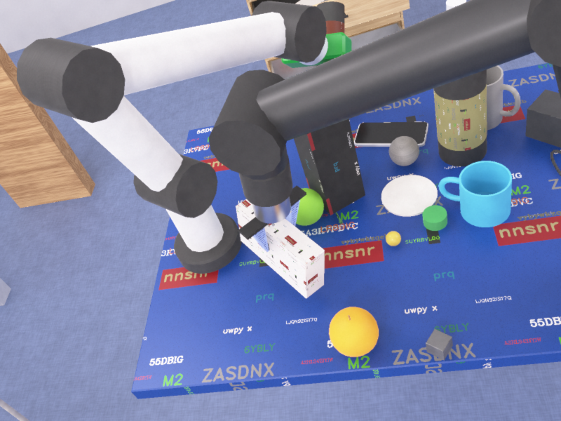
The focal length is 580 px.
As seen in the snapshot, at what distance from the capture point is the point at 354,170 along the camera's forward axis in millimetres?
1049

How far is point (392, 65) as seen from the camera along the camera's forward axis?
612mm

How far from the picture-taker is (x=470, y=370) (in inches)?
67.70

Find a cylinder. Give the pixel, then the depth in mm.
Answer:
[435,217], 997 mm

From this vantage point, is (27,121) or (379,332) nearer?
(379,332)

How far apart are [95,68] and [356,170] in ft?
1.62

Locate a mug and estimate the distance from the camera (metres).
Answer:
(482,184), 1.017 metres

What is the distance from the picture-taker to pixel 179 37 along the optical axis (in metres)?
0.86

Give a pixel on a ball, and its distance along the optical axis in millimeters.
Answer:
(404, 151), 1089 millimeters

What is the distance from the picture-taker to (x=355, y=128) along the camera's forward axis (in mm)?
1242

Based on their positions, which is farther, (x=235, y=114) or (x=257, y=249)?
(x=257, y=249)

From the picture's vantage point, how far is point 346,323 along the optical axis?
84.8cm

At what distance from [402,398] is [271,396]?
403 millimetres

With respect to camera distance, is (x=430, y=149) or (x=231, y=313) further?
(x=430, y=149)

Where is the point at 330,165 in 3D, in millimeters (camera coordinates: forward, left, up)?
(1016, -87, 77)

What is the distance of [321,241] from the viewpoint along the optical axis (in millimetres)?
1053

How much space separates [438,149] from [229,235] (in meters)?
0.43

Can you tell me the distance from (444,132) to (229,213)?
43.8 centimetres

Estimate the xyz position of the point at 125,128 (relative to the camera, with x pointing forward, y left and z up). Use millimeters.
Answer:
(827, 220, 116)

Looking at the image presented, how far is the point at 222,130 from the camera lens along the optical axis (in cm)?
70.4
